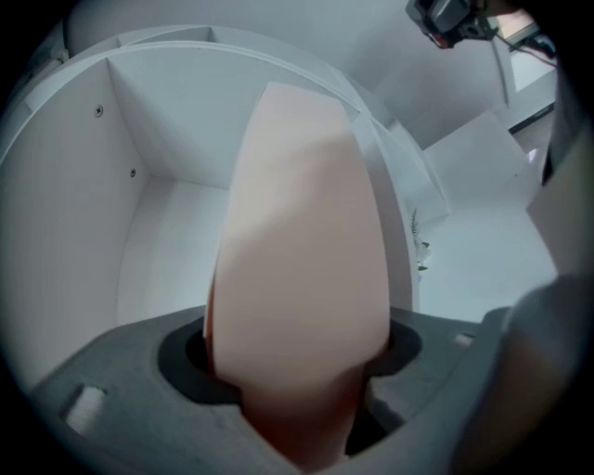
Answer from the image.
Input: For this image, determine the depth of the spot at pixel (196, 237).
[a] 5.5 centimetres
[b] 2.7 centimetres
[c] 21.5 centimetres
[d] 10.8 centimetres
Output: [c]
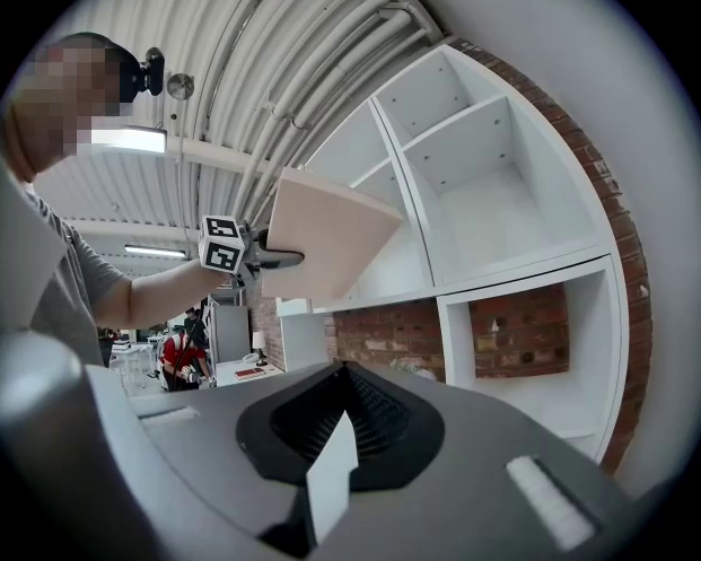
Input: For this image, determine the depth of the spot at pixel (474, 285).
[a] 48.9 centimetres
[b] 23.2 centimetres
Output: [b]
